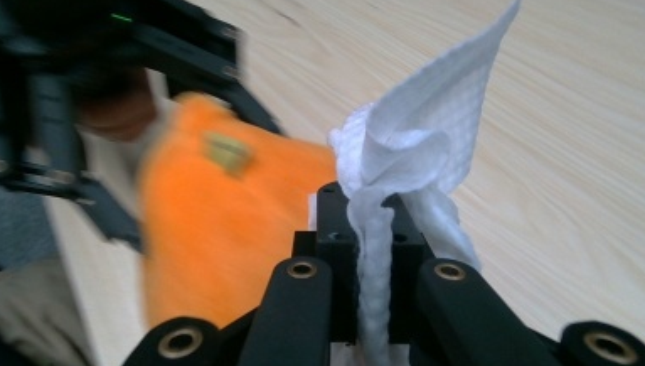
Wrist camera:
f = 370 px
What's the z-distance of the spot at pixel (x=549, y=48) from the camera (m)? 0.325 metres
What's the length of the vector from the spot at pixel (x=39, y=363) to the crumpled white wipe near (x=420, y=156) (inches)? 13.0 inches
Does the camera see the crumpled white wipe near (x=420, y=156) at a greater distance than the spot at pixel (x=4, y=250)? no
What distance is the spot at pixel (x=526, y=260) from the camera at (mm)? 205 millimetres
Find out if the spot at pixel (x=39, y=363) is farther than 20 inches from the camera no
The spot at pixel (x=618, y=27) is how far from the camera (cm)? 33.7 centimetres
